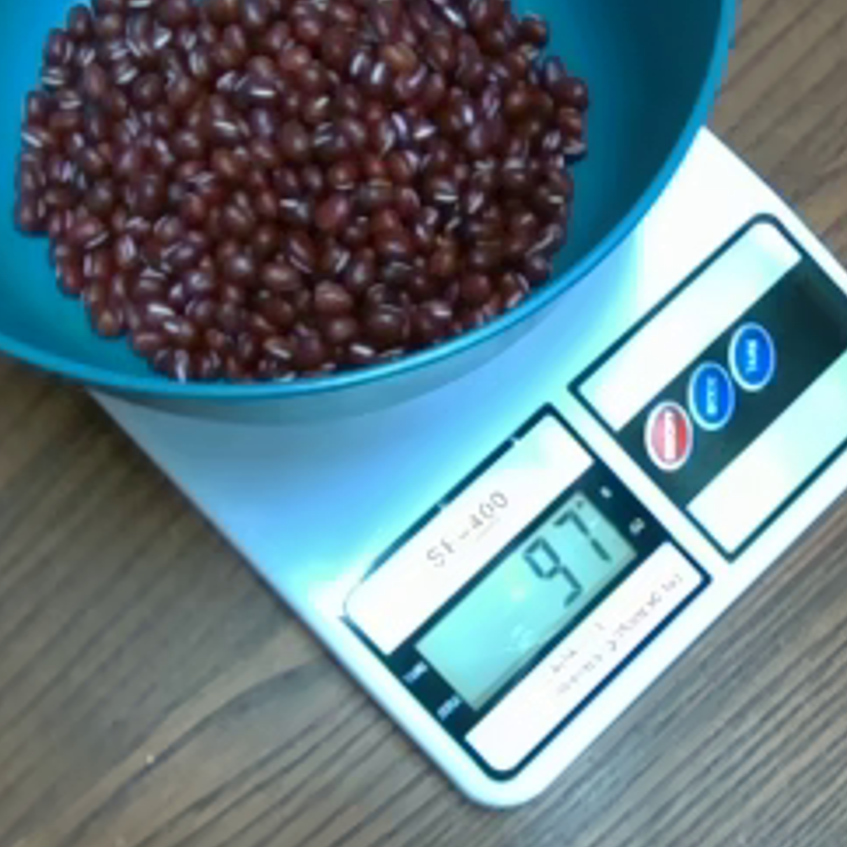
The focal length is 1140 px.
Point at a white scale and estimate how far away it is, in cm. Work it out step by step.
Position in the image: (509, 533)
Opposite edges: (302, 616), (767, 185)
Size in pixels = √((767 - 302)² + (616 - 185)²) = 634 px
True size ≈ 15.1 cm
Depth = focal length · true size / size in pixels = 1140 · 15.1 / 634 = 27.2 cm
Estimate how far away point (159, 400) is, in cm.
18.2
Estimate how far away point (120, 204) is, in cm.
23.8
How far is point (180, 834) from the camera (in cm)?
25.7
